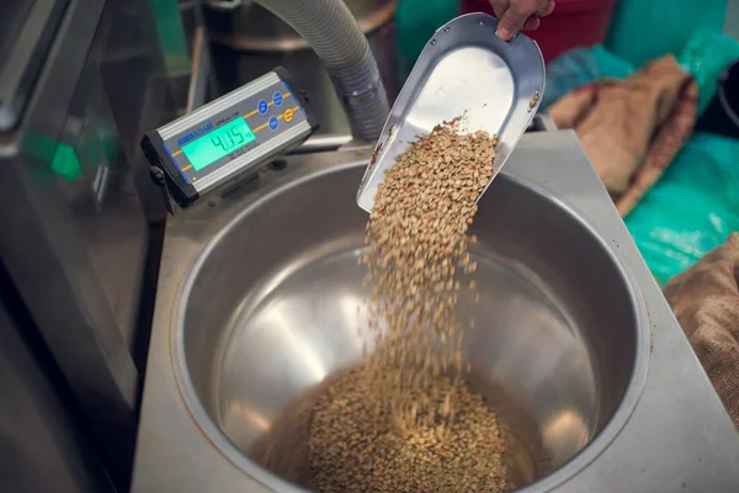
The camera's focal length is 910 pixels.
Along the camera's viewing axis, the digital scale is 1012 mm out.
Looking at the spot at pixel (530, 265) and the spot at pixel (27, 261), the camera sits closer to the spot at pixel (27, 261).
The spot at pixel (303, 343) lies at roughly 1130 mm from the camera.
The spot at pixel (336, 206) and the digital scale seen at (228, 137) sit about 193 mm from each other.
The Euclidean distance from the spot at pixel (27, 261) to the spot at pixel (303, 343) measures 439 mm.
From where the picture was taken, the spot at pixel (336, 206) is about 1149 mm away.
